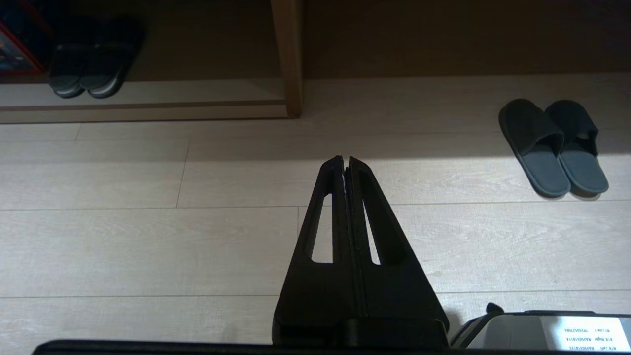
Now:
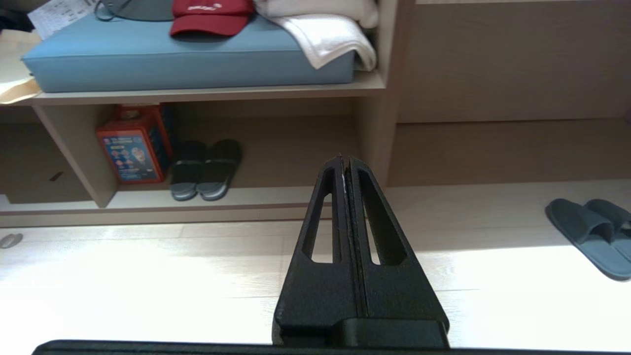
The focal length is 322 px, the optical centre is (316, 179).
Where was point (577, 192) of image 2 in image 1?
[544, 89]
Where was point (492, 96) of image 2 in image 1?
out of view
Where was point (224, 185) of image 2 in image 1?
[114, 79]
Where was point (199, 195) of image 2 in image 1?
[85, 91]
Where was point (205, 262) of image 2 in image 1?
[101, 169]
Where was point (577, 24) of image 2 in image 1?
out of view
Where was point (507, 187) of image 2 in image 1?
[464, 81]
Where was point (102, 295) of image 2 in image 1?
out of view
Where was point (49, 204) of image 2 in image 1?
out of view
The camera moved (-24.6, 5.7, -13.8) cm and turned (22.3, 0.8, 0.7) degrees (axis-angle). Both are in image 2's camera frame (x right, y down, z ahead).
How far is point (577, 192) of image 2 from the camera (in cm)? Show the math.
In image 1: (544, 89)
Lens distortion: small
Corrected for the turn = (544, 89) rotated by (-22.3, -0.8, -0.7) degrees = (530, 214)
Shift in x = 530 - 577 = -47 px
Pixels from centre = 530 - 316 = 214 px
Depth = (focal length * move right - pixels from centre * move ahead) / shift = (322 * (-24.6) - 214 * (-13.8)) / (-47) = (-7921.2 - (-2953.2)) / (-47) = -4968 / (-47) = 105.7 cm
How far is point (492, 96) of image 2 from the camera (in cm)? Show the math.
In image 1: out of view, so can't triangulate
Estimated depth ≈ 130.7 cm
